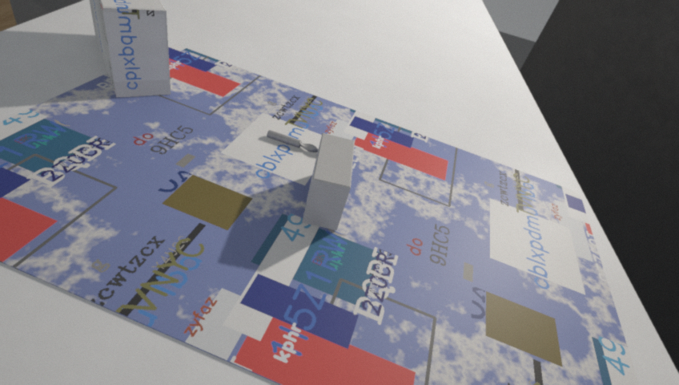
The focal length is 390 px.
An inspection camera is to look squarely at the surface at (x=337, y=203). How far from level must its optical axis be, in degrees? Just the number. 0
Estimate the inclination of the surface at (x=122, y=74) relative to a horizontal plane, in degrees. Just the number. 90
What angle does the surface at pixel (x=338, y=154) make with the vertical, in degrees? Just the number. 90
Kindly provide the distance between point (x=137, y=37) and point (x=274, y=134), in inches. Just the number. 4.9
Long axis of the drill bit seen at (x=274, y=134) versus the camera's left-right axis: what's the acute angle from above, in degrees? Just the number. 14
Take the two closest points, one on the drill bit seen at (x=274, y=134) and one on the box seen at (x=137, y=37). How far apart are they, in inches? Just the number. 3.8
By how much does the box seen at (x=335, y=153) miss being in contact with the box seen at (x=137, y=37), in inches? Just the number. 5.9
